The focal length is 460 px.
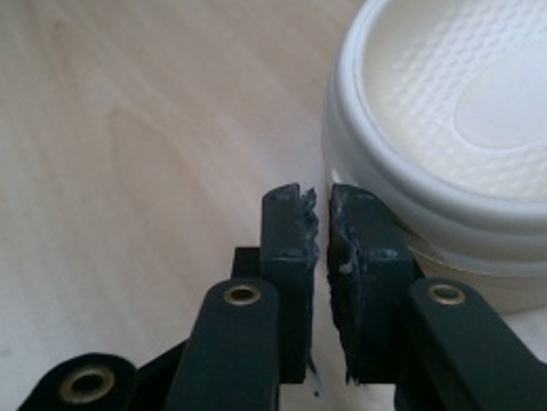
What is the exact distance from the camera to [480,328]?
63 mm

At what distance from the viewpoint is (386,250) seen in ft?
0.24

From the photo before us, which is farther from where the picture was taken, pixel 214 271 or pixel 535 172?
pixel 214 271

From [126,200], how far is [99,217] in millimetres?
10

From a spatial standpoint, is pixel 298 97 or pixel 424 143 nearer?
pixel 424 143

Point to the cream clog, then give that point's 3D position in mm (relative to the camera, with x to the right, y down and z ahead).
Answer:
(529, 145), at (55, -13, 96)

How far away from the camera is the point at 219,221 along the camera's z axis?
5.60 inches

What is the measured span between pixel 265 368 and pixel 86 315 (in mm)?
96

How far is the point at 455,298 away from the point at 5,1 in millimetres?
223

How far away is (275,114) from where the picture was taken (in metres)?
0.16

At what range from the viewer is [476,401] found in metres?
0.05

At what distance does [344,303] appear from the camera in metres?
0.08

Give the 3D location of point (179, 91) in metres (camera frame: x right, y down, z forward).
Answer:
(-0.034, -0.042, 0.167)

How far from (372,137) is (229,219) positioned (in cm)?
6.6

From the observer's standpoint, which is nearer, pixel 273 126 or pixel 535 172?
pixel 535 172

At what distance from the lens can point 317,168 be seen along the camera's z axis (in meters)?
0.14

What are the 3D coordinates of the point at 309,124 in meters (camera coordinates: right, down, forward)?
(0.012, -0.027, 0.153)

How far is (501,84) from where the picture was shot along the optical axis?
103 millimetres
